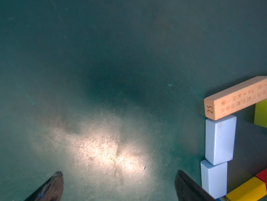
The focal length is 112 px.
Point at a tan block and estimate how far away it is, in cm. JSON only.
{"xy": [238, 97], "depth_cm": 12.9}
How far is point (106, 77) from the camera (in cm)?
11.5
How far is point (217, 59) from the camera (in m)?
0.13
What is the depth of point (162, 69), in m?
0.12
